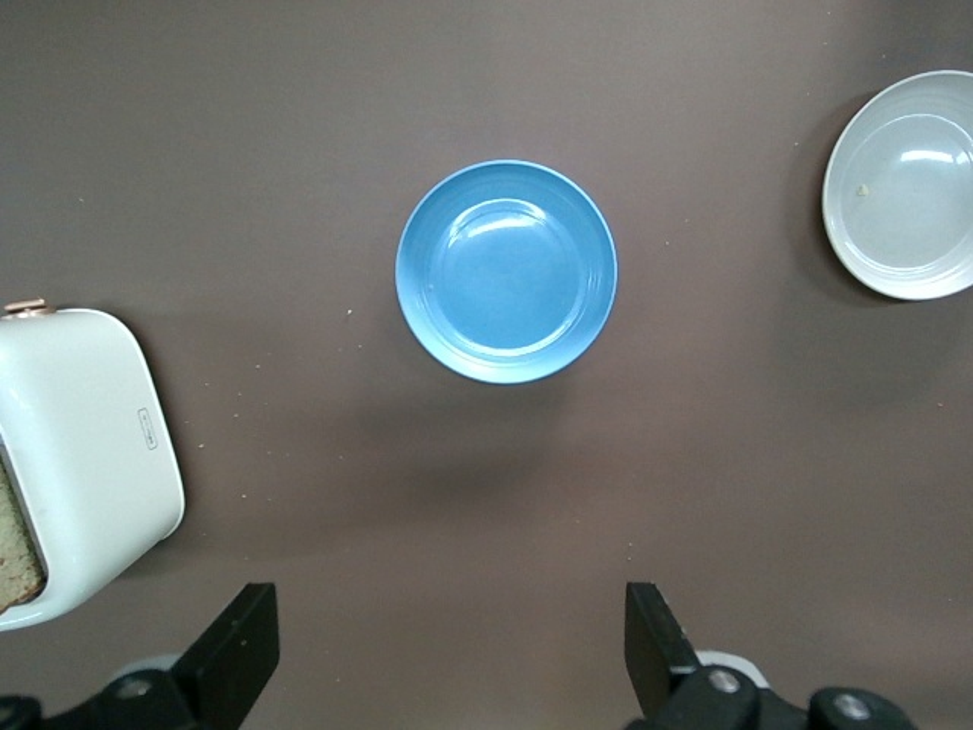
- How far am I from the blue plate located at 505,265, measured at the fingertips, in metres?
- 0.41 metres
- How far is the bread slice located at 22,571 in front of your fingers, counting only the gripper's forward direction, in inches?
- 9 inches
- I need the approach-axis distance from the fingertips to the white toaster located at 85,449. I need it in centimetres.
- 28 centimetres
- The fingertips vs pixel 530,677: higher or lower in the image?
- higher
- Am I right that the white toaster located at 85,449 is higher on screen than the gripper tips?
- yes
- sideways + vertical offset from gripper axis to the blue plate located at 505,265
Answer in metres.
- 0.02 metres to the right / 0.13 metres up
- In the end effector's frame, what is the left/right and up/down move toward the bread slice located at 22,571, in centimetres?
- 32 centimetres to the left / 10 centimetres down
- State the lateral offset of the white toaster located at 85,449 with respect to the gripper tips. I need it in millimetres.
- 300 millimetres to the left
